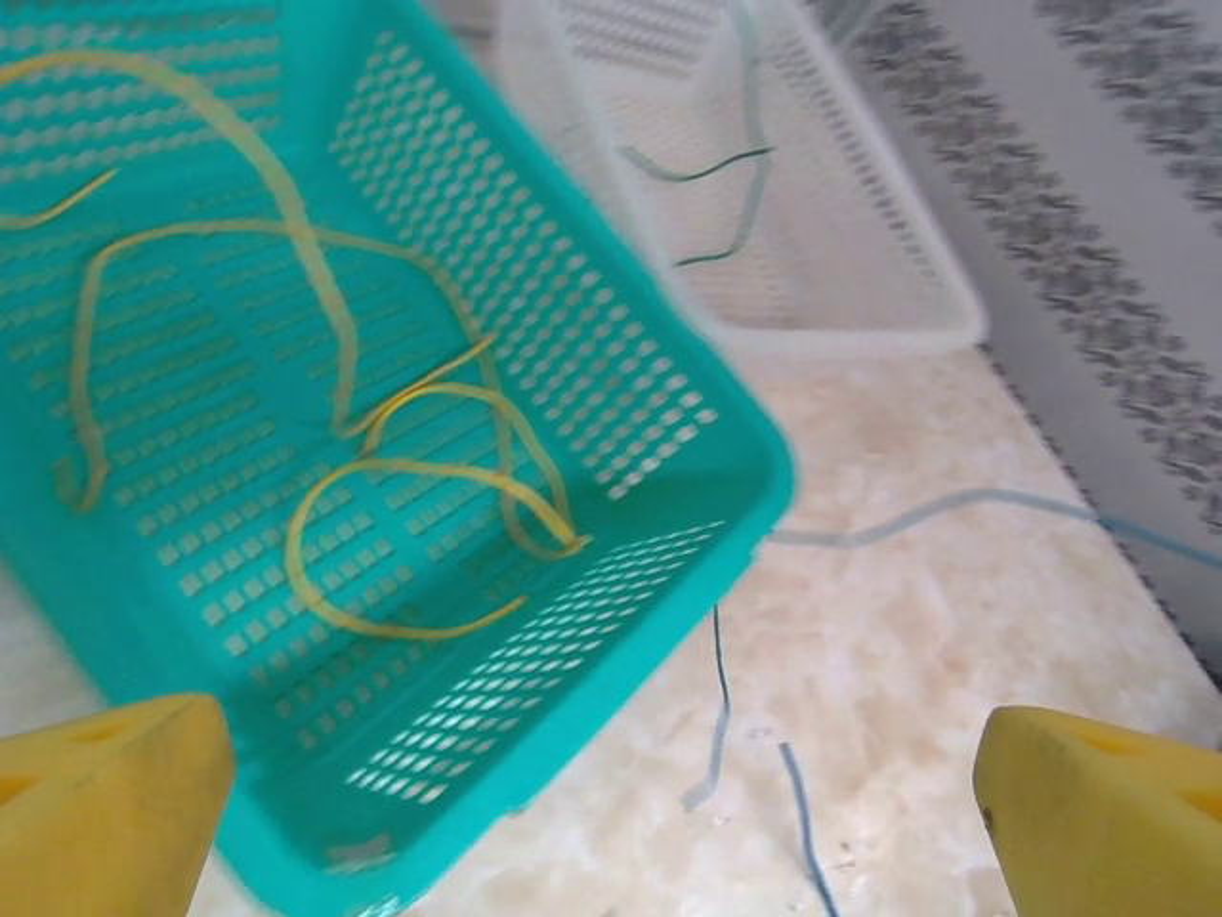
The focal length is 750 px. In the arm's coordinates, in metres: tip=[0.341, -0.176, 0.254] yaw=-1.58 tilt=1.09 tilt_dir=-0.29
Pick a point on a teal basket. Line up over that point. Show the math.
Teal basket: pixel (384, 749)
Going straight down, the gripper lands at: (355, 841)
Gap right in the picture: about 0.020 m
Gap up in the picture: about 0.038 m
Picture right, in the arm's axes = (cos(yaw), sin(yaw)) = (cos(-1.58), sin(-1.58)) = (-0.009, -1.000)
Picture up, in the arm's axes = (-sin(yaw), cos(yaw)) = (1.000, -0.009)
Move = gap right * picture right + gap up * picture up = 0.020 * (-0.009, -1.000) + 0.038 * (1.000, -0.009) = (0.038, -0.020) m
New position = tip + move = (0.341, -0.176) + (0.038, -0.020) = (0.379, -0.196) m
Distance to move = sqrt(0.038^2 + (-0.020)^2) = 0.043 m
Lined up before moving (within 0.02 m)? 0.043 >= 0.02, so no
